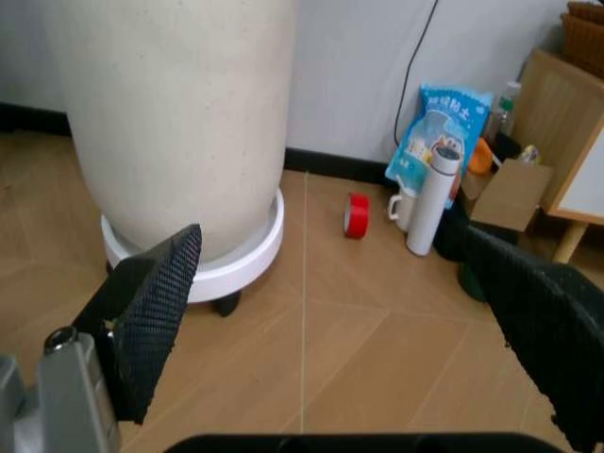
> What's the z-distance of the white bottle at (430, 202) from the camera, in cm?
78.6 centimeters.
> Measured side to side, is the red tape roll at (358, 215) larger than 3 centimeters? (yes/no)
Yes.
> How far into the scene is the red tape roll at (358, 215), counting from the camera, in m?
0.818 meters.
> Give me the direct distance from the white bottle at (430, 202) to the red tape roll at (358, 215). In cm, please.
18.6 centimeters.
